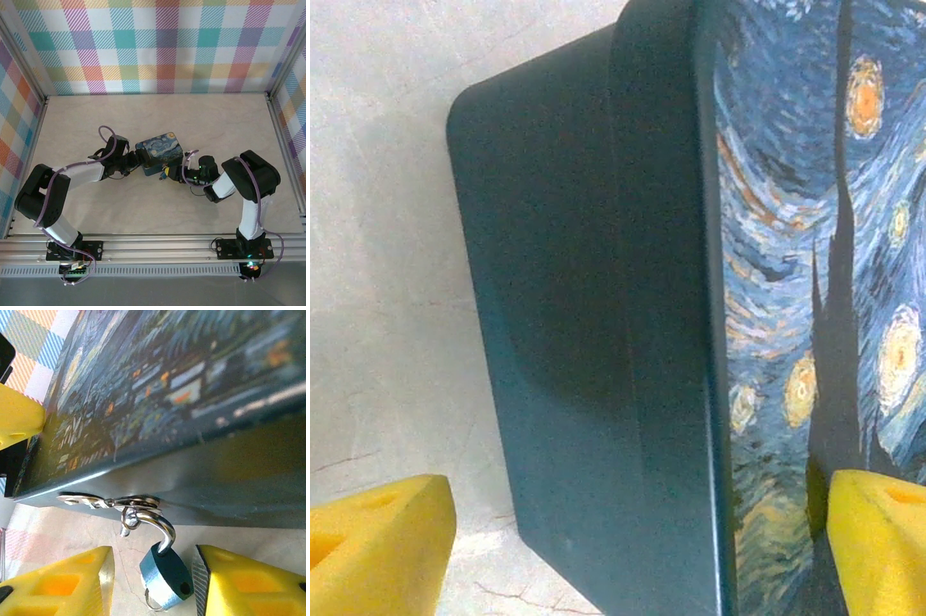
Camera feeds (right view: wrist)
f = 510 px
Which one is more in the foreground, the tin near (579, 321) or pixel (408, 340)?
The tin near (579, 321).

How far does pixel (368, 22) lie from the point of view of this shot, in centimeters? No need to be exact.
10 cm.

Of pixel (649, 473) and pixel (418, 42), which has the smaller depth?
Pixel (649, 473).

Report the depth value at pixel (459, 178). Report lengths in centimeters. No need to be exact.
11 cm.

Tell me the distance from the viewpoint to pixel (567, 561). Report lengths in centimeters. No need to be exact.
12 cm.

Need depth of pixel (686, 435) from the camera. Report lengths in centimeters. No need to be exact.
7 cm.

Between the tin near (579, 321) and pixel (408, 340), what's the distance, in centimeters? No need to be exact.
5 cm.

